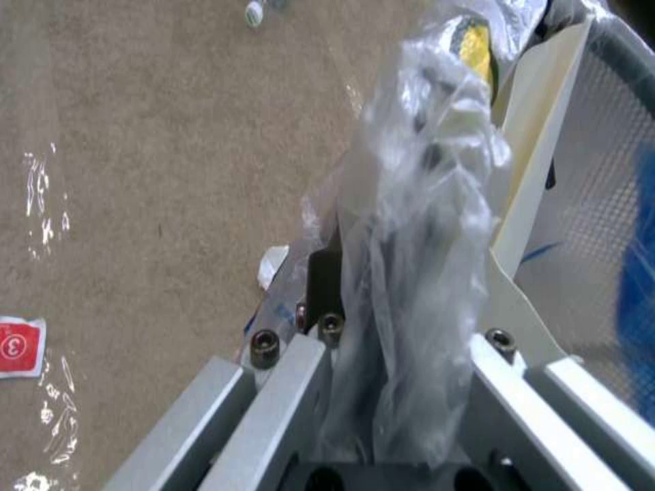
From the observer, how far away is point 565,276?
18.9 cm

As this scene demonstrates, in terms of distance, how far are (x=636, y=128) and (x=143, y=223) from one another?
0.500 m

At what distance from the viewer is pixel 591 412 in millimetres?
66

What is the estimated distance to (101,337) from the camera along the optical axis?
1.284 ft

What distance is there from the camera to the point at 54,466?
339mm

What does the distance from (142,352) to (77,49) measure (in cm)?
37.8

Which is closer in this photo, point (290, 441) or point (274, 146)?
point (290, 441)

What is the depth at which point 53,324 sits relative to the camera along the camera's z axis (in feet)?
1.242

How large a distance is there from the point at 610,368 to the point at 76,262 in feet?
1.719

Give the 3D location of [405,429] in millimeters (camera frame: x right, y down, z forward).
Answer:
(19, 34, 80)

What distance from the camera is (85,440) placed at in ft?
1.163

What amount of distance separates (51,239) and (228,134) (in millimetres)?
269

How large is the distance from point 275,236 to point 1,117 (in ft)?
1.239

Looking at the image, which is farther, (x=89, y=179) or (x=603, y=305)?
(x=89, y=179)

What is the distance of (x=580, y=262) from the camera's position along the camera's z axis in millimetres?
183

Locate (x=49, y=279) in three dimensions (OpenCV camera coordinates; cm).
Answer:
(-33.2, 3.3, 39.2)

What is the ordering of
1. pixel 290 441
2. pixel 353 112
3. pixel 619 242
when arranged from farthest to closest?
1. pixel 353 112
2. pixel 619 242
3. pixel 290 441

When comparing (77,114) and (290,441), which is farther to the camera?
(77,114)

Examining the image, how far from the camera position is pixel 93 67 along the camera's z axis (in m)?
0.509

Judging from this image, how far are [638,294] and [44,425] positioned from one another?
51.1 cm

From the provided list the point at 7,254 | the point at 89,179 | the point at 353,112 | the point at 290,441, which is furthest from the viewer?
the point at 353,112

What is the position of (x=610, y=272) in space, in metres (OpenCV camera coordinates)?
(0.153, 0.012, 0.179)

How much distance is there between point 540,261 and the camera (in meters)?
0.191
